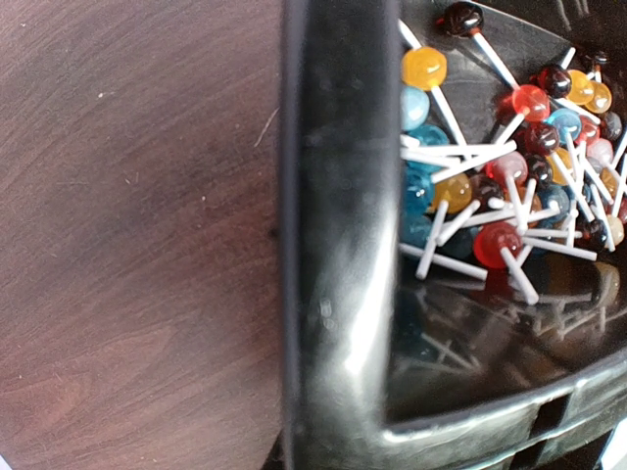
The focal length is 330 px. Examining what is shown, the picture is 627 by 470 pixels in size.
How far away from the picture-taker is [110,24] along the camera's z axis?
141 mm

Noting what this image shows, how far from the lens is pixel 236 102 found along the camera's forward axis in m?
0.156

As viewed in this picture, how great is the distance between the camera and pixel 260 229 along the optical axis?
0.538ft

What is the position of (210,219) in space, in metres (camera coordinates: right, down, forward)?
(-0.057, -0.013, 0.161)

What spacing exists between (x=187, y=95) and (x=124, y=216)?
0.239 ft

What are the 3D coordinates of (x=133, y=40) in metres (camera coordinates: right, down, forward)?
(-0.109, -0.118, 0.144)

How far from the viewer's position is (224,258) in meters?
0.163

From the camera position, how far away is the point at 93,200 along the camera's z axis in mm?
152

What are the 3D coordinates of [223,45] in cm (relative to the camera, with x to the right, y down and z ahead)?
(-5.3, -10.8, 15.1)

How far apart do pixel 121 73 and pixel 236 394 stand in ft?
0.639

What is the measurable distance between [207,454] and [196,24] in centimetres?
25.9

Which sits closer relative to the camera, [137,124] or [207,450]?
[137,124]

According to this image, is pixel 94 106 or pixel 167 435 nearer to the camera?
pixel 94 106

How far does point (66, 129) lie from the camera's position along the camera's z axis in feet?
0.475

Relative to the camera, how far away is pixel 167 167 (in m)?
0.155

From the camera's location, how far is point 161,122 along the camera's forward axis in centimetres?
15.2

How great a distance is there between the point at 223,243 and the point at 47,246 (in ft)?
0.377

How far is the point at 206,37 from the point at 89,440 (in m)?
0.271

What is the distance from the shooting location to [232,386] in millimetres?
171

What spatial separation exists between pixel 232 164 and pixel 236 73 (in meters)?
0.050
